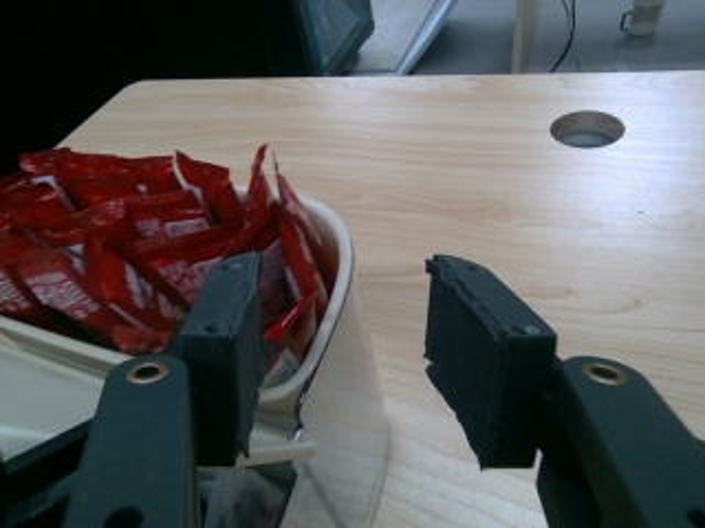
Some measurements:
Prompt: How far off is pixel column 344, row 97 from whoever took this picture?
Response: 49.0 cm

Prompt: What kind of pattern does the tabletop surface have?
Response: light wood grain

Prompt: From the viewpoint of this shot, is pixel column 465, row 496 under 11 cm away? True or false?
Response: False

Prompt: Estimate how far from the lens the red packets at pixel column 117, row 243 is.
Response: 14.9 cm

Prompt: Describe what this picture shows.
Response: A dark two-fingered gripper is held open over a light wooden table, beside a pale container full of shiny red packets.

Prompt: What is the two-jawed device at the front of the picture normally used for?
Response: gripping and picking up objects

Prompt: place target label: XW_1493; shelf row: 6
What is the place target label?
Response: XW_1493

